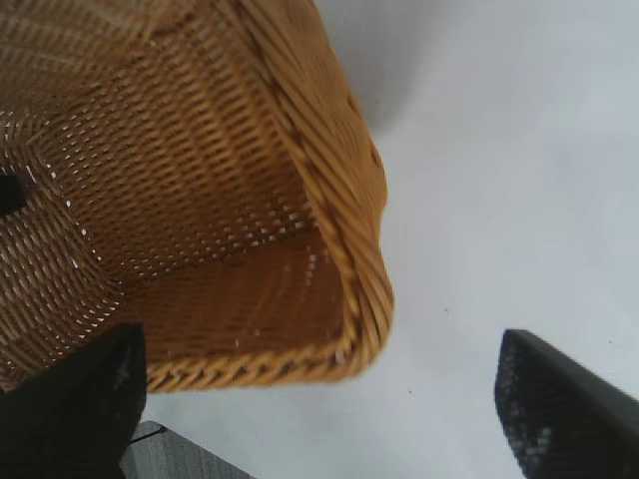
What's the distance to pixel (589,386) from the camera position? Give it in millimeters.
I'd estimate 91 millimeters.
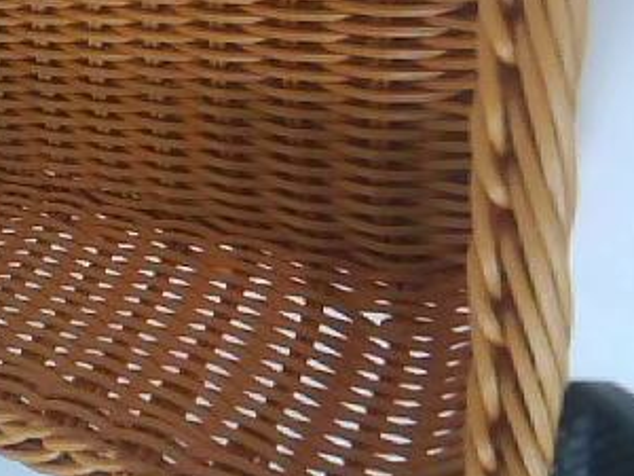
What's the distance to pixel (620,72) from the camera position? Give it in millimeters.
I'd estimate 239 millimeters.
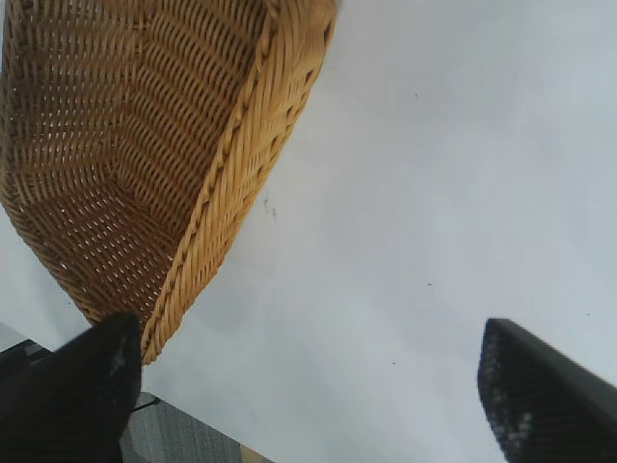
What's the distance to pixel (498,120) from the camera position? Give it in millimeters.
I'd estimate 223 millimeters.
